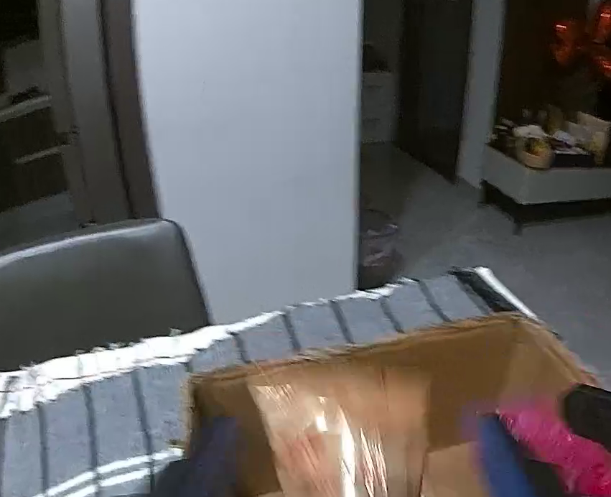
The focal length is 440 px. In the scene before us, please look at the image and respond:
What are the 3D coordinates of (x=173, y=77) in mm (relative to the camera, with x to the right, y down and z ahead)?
(-349, -448, 1059)

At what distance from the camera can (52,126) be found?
8.718 feet

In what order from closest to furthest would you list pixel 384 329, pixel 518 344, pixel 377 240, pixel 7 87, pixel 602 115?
pixel 518 344 < pixel 384 329 < pixel 377 240 < pixel 602 115 < pixel 7 87

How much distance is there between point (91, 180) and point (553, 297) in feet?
6.106

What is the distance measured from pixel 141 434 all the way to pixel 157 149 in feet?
3.005

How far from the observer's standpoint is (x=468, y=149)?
253.5cm

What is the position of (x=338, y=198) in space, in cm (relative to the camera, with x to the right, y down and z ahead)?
(10.1, -15.6, 137.4)

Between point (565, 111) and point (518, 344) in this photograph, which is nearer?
point (518, 344)

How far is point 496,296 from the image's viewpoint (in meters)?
0.535

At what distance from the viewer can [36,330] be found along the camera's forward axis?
50.1 centimetres

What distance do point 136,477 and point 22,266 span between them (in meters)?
0.331

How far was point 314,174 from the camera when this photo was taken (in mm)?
1315

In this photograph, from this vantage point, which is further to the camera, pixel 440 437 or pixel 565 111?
pixel 565 111

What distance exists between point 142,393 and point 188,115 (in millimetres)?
870

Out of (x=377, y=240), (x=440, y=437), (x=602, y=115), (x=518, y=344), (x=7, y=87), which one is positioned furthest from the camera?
(x=7, y=87)

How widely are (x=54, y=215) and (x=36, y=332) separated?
98.74 inches

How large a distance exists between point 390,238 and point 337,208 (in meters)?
0.403

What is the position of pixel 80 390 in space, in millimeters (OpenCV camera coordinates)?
(-260, 149, 435)

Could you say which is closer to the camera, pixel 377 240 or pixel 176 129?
pixel 176 129

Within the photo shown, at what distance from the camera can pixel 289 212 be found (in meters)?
1.354

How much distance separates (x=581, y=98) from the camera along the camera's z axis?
2137 millimetres

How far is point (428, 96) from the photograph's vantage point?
2886 mm

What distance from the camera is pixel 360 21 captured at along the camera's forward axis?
1.113 m
